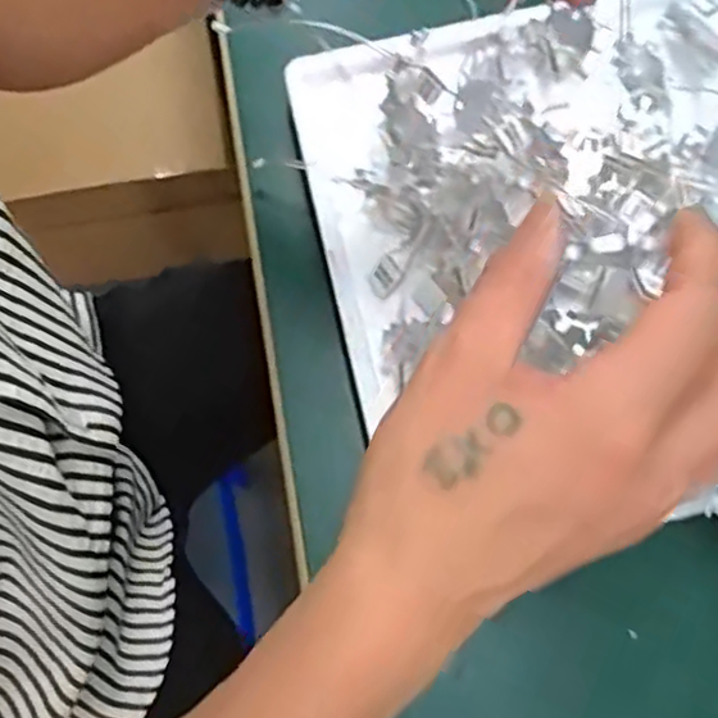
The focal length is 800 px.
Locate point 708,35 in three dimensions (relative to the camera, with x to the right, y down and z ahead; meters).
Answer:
(0.180, -0.168, 0.423)

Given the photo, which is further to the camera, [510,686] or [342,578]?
[510,686]

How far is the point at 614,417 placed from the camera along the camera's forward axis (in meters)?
0.216

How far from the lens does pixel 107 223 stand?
1053 millimetres

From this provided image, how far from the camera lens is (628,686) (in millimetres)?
346

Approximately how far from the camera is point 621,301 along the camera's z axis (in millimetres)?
255

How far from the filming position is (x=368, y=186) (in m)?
0.391

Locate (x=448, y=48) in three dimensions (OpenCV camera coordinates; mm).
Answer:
(47, -166, 431)

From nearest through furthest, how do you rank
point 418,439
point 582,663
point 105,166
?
1. point 418,439
2. point 582,663
3. point 105,166

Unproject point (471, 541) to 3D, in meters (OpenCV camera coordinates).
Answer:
(0.030, 0.050, 0.221)

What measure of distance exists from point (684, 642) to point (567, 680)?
0.173 ft

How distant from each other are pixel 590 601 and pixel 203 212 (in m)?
0.805

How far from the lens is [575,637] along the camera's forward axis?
1.156ft

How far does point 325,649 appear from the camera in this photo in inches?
9.49

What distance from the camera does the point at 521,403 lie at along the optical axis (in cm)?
22.3

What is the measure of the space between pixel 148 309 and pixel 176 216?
1.393ft

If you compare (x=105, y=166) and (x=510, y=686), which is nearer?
(x=510, y=686)

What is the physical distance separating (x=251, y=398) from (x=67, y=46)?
0.339 m

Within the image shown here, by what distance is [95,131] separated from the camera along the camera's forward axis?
63.2cm

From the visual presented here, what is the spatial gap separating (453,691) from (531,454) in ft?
0.599

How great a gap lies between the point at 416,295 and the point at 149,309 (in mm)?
332

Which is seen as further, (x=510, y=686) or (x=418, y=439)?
(x=510, y=686)

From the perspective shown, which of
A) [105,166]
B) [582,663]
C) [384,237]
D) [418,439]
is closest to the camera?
[418,439]
